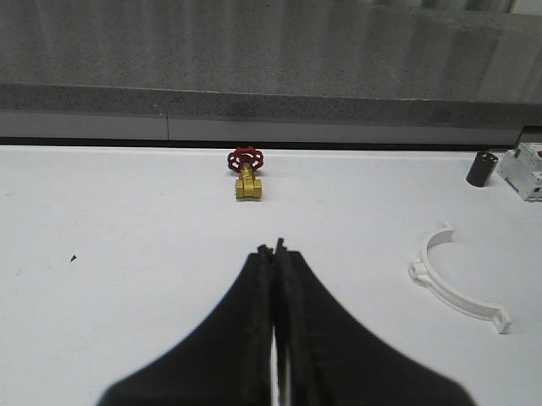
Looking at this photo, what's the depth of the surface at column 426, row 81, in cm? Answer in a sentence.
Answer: In camera coordinates, the surface at column 426, row 81 has a depth of 73.0cm.
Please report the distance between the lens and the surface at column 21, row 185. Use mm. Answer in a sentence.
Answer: Relative to the camera, the surface at column 21, row 185 sits at a depth of 546mm.
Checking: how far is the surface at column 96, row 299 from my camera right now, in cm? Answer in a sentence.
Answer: The depth of the surface at column 96, row 299 is 41.2cm.
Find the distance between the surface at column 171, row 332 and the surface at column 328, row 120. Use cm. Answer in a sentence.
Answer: The surface at column 171, row 332 and the surface at column 328, row 120 are 40.2cm apart.
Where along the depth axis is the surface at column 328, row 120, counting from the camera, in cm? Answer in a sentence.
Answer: The distance from the camera to the surface at column 328, row 120 is 65.6cm.
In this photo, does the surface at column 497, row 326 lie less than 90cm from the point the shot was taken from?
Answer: yes
